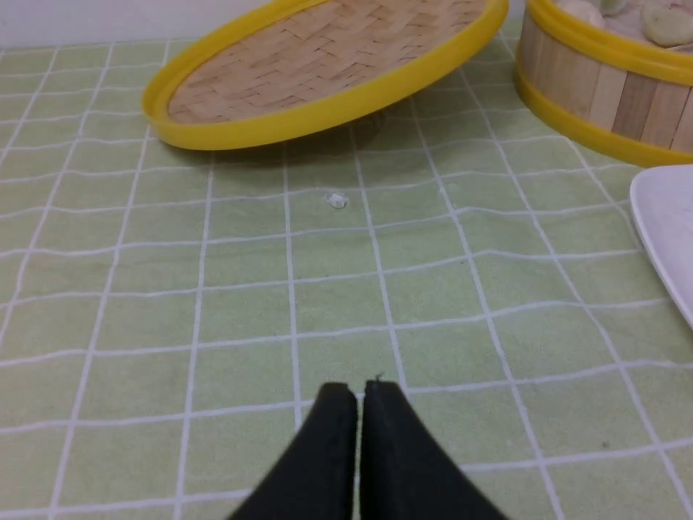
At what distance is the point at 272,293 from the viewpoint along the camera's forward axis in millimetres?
339

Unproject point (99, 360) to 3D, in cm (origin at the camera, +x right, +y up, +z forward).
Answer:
(-11.6, -4.8, 30.8)

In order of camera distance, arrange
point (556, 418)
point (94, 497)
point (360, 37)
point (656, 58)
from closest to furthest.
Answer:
point (94, 497) → point (556, 418) → point (656, 58) → point (360, 37)

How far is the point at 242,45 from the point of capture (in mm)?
531

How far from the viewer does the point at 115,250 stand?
14.50 inches

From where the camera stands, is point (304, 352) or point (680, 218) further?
point (680, 218)

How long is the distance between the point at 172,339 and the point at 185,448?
0.207 feet

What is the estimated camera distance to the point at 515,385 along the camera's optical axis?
29.1 cm

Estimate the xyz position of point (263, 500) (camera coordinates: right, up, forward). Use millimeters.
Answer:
(-10, -28, 76)

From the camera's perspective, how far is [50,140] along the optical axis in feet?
1.52

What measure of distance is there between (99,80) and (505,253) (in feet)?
1.20

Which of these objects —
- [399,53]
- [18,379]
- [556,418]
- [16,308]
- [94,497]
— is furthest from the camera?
[399,53]

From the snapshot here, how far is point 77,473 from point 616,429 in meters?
0.22

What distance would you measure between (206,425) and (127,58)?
0.39 metres

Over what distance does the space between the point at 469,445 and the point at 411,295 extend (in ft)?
0.29

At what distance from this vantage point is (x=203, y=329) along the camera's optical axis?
321 mm

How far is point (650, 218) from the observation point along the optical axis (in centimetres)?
34.5

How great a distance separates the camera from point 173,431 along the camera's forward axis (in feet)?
0.91

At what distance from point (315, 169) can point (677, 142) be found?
0.727 ft

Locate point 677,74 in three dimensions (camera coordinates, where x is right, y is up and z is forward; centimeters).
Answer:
(18.7, 10.5, 37.2)

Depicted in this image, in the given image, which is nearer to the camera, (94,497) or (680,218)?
(94,497)

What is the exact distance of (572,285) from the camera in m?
0.34

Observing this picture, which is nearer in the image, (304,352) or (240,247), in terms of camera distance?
(304,352)
